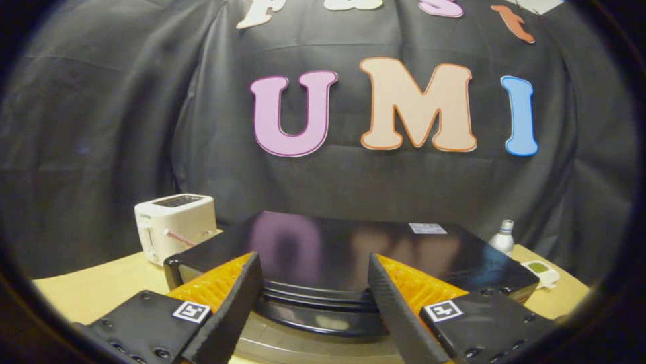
Q1. Which is the more distant of pixel (464,182) and pixel (189,97)?
A1. pixel (189,97)

Q2. Check whether pixel (204,236) lies at a greater depth than pixel (182,210).
A2. yes

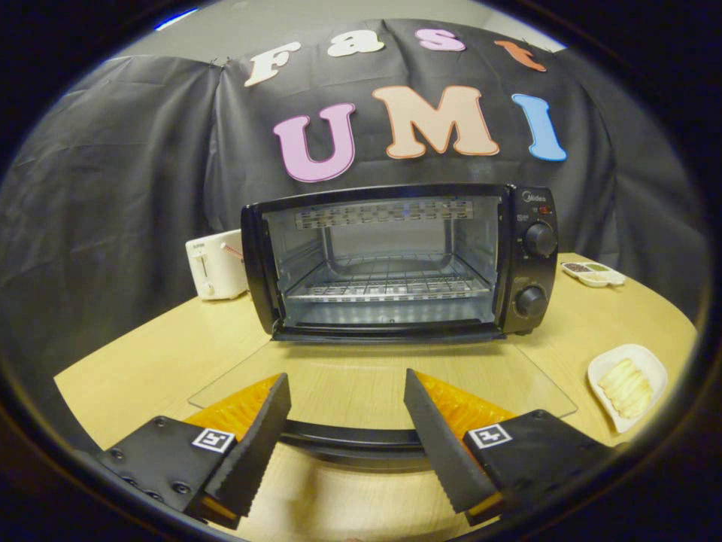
Q3. Which is the more distant of the door handle at (347,440) and the wooden table at (166,361)?
A3. the wooden table

Q4. Check whether the white toaster at (215,265) lies at a greater depth than pixel (205,394).
A4. yes

